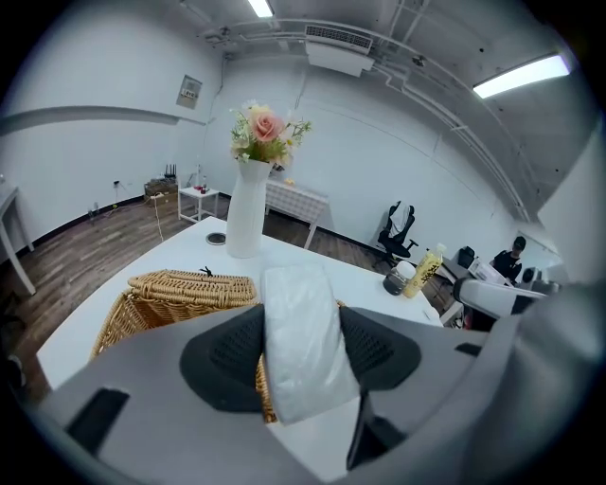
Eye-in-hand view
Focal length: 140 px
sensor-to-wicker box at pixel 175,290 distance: 0.4 feet
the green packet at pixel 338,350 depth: Green packet not found
